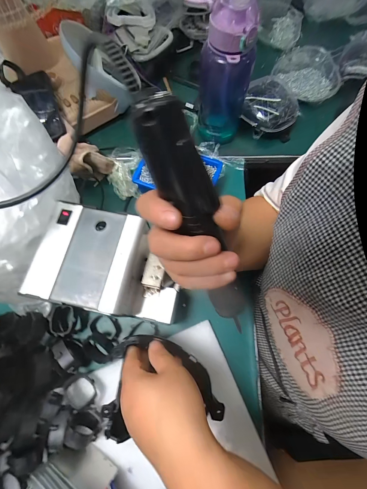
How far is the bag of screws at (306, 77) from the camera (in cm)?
52.6
